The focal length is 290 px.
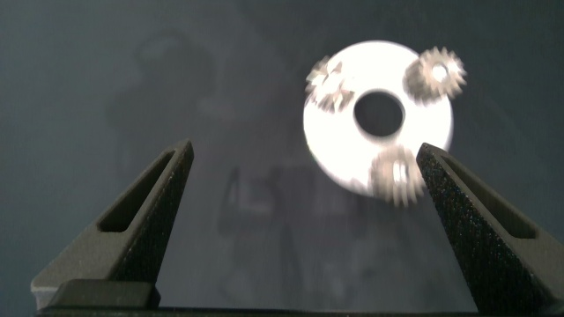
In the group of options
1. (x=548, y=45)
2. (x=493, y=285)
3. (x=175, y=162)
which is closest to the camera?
(x=493, y=285)

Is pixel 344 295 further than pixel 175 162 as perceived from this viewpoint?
Yes

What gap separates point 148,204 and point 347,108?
0.210 m

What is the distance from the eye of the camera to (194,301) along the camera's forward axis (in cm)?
25.7

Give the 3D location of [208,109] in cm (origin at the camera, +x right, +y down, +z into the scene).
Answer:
(-6.7, -4.5, 26.2)

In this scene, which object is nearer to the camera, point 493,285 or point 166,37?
point 493,285

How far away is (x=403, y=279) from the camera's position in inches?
10.55

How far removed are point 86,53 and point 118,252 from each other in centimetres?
26.5

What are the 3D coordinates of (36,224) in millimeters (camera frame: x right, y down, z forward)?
(-219, 60, 252)

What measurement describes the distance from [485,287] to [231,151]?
0.213 metres

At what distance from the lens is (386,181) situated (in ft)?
0.820

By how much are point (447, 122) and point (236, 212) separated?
211 millimetres

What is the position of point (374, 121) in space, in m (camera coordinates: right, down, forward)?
(0.087, -0.035, 0.268)

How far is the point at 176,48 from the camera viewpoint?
263 millimetres

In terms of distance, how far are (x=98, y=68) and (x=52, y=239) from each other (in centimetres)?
16.0

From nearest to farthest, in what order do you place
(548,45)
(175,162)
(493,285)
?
(493,285)
(175,162)
(548,45)

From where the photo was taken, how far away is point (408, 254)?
269 millimetres

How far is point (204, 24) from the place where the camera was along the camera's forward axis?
0.265 meters

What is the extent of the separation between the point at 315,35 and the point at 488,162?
0.206 m

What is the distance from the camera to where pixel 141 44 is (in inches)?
10.32

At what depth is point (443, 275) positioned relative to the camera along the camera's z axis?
0.270m

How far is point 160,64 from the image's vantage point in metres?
0.262
